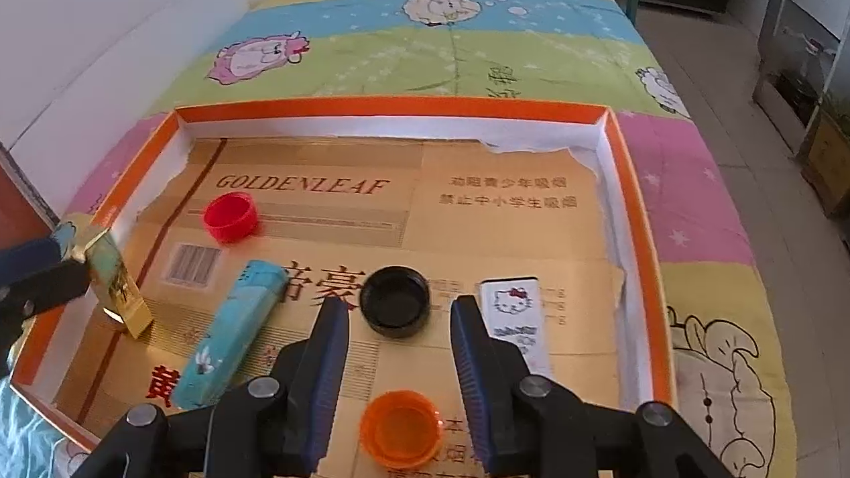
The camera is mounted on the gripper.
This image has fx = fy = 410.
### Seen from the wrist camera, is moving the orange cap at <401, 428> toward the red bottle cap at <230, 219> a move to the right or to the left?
left

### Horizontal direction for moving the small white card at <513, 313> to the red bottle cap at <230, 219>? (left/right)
left

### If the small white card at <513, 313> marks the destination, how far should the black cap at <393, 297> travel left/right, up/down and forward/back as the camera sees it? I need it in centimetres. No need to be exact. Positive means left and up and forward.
-5, +0, -1

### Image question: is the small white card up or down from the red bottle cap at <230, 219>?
down

